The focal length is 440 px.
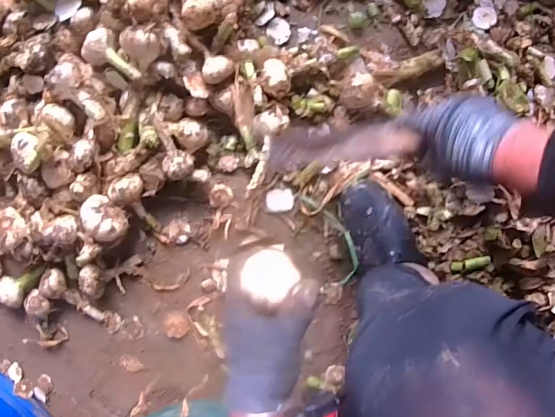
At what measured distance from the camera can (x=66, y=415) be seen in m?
0.687

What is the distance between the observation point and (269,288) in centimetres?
33.7

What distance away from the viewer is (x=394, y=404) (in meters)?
0.197

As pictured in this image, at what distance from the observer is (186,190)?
2.021 feet

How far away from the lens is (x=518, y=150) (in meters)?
0.347

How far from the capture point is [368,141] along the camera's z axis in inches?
17.06
